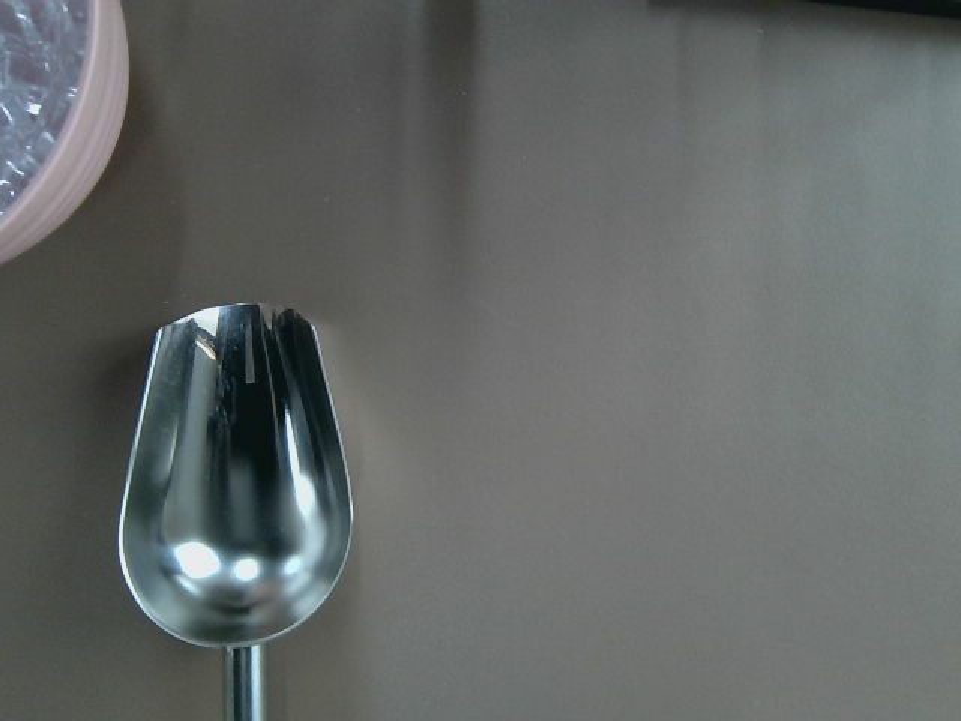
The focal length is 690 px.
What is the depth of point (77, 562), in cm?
32.7
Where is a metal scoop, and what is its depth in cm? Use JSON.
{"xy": [237, 511], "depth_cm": 30.8}
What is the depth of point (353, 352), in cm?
33.4
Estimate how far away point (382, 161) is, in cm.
33.3
